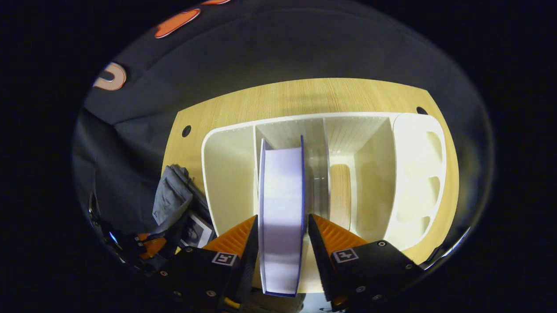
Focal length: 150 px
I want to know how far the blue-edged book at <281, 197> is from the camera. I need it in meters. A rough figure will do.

0.13 meters

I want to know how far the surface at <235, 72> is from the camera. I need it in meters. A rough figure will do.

0.31 meters

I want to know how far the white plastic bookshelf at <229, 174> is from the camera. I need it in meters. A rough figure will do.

0.24 meters

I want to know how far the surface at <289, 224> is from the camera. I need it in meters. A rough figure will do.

0.12 meters

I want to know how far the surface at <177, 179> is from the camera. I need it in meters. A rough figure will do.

0.36 meters

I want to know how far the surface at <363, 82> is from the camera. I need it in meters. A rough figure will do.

0.31 meters

